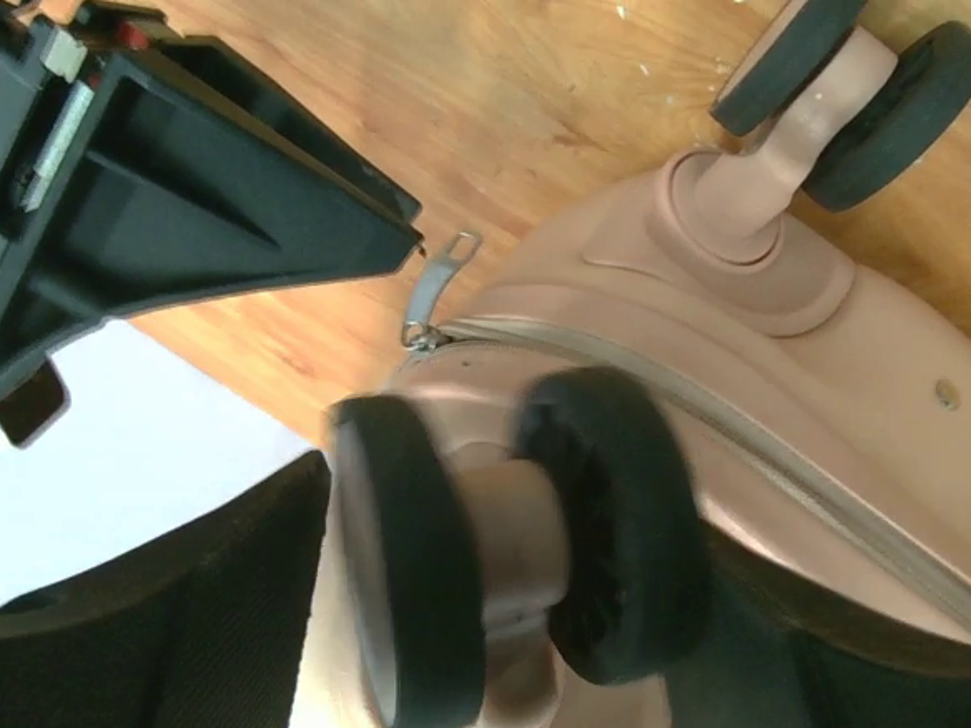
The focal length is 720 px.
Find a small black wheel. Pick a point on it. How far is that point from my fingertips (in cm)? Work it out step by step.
Where the fingertips would meet: at (483, 496), depth ~ 14.9 cm
Small black wheel: at (916, 107), depth ~ 18.2 cm
Forward = object depth - fingertip depth = 18.2 - 14.9 = 3.3 cm
Right of the fingertips ~ 11.1 cm
Down from the fingertips ~ -9.5 cm
Straight-line distance = sqrt(forward**2 + right**2 + down**2) = sqrt(3.3**2 + 11.1**2 + (-9.5)**2) = 15.0 cm
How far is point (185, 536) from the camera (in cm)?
10.7
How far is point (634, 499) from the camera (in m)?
0.10
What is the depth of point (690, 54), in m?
0.24
